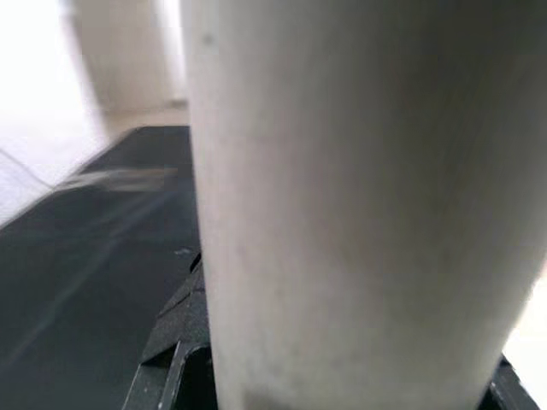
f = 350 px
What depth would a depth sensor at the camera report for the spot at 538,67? 0.041 m
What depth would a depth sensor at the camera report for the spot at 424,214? 0.045 m
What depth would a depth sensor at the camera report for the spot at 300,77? 0.044 m
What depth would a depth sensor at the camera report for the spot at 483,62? 0.041 m
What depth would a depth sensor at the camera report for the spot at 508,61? 0.041 m
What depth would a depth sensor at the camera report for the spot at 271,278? 0.052 m
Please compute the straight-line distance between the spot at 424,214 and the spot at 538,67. 0.022 m
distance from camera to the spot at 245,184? 0.051 m
